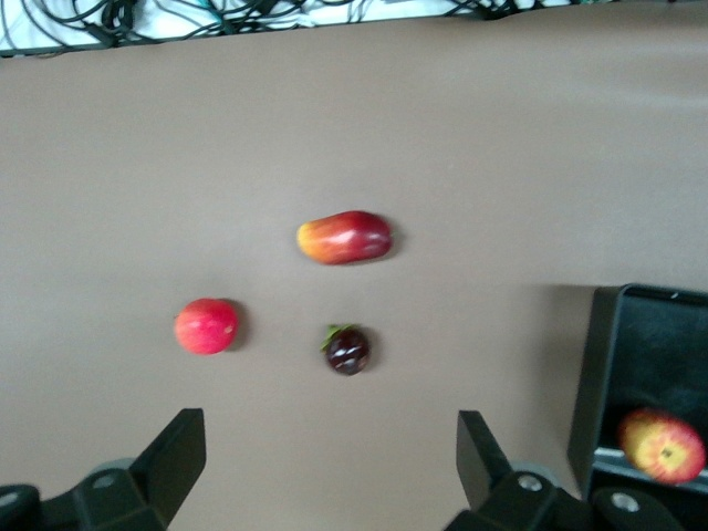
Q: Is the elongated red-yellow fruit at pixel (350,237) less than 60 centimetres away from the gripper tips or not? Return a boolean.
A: true
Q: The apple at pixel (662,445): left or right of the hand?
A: Right for the apple at pixel (662,445).
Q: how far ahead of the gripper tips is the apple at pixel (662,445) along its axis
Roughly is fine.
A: About 10 inches, forward only.
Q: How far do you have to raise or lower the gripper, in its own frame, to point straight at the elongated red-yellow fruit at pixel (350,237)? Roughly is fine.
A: It's 3 inches up in the gripper's frame.
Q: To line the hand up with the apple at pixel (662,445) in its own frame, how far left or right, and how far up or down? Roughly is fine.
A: It's 13 inches right and 6 inches down in the gripper's frame.
